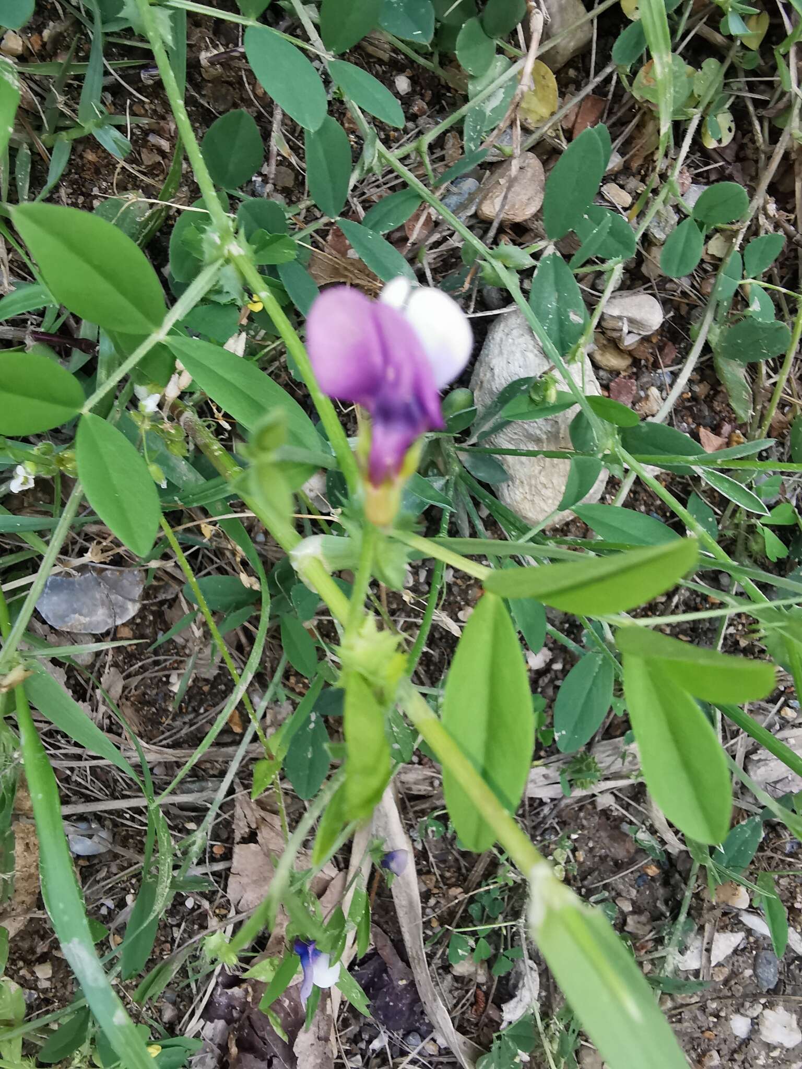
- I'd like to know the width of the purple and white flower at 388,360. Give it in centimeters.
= 1.8
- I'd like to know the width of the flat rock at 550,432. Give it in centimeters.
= 2.4
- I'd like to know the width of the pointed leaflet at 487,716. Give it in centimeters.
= 1.0
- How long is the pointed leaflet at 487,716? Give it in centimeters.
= 2.9
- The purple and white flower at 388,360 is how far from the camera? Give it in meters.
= 0.094
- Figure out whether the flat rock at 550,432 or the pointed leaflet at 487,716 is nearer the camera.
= pointed leaflet
